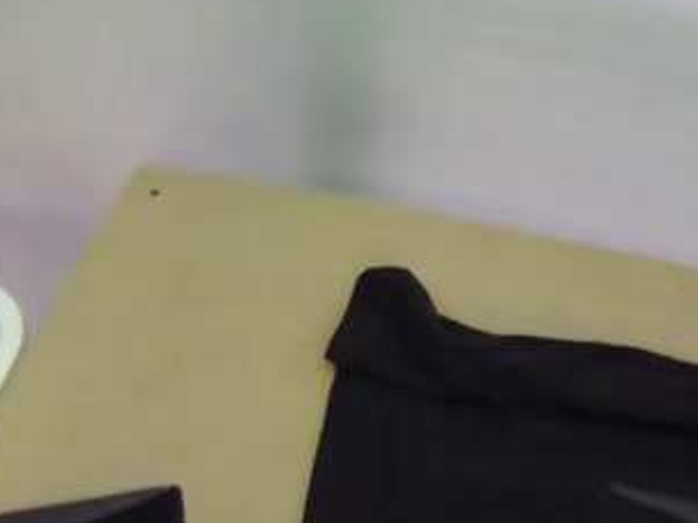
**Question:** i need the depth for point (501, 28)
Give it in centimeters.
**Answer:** 53.3

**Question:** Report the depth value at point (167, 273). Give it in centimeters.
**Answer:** 50.4

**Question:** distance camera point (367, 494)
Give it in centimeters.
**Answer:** 39.6

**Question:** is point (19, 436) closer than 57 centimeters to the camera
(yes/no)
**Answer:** Yes.

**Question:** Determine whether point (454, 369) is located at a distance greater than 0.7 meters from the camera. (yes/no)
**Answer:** No.

